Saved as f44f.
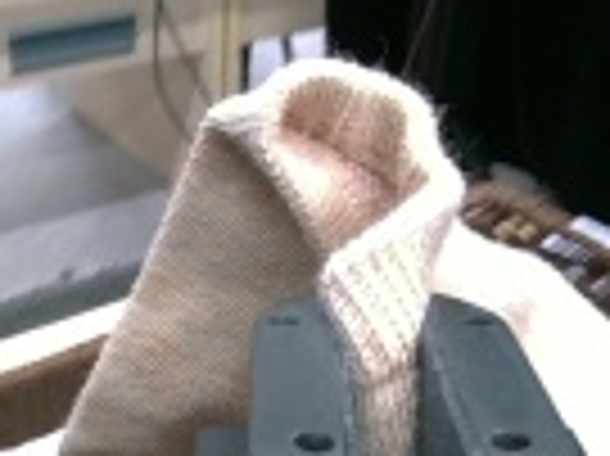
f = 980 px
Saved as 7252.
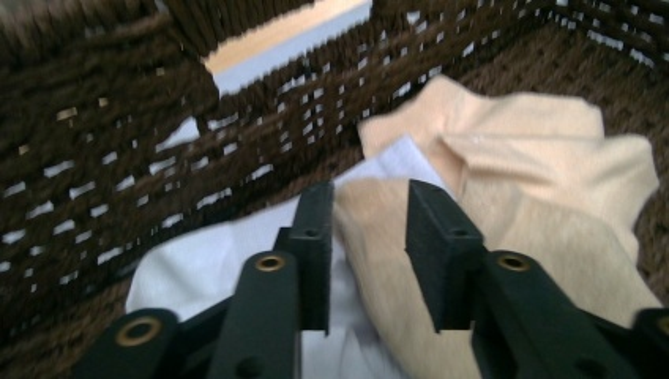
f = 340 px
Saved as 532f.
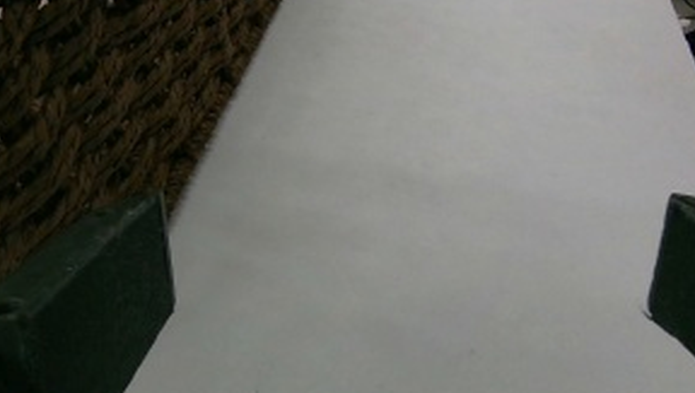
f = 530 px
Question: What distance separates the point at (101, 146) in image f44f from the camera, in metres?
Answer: 2.05 m

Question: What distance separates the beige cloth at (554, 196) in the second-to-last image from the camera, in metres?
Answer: 0.15 m

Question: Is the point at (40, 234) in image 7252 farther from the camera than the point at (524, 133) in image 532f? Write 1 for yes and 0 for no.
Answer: 0

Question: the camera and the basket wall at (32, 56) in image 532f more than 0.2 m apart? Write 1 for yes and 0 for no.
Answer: 0

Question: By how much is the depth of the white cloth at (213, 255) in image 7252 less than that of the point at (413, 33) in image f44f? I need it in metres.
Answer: 1.43 m

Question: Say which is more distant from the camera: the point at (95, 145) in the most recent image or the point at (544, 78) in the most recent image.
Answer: The point at (544, 78) in the most recent image

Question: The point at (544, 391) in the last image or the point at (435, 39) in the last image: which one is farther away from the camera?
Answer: The point at (435, 39) in the last image

